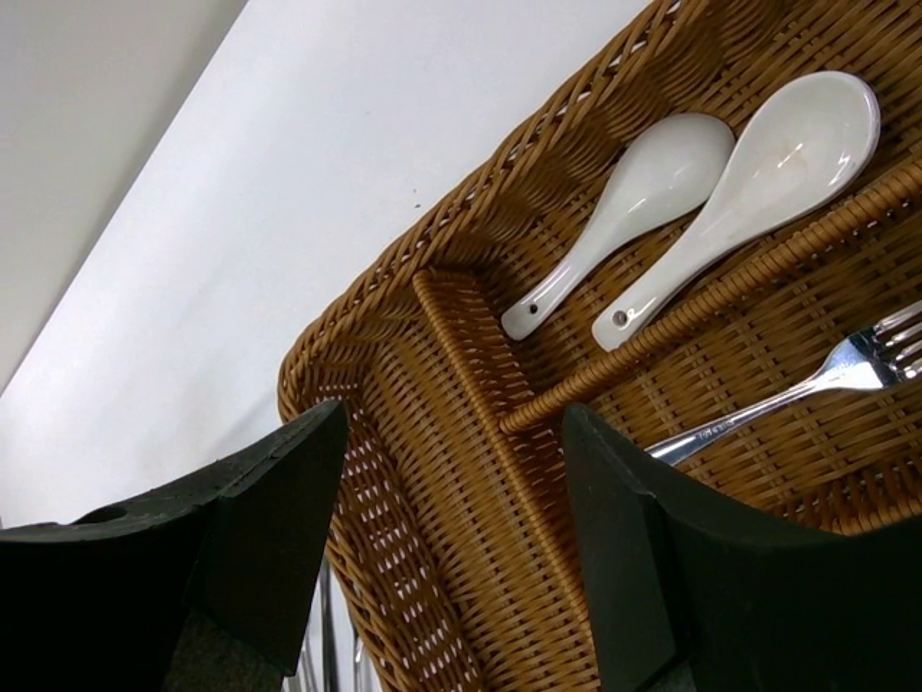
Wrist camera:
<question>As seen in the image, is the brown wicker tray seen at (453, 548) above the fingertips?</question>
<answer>no</answer>
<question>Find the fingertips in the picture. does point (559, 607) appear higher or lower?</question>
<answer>lower</answer>
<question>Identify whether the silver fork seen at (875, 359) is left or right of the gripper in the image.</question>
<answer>right</answer>
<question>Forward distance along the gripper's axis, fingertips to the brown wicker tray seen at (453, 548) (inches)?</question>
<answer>1.5 in</answer>
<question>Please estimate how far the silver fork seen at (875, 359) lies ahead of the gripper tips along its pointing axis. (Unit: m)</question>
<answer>0.048 m</answer>
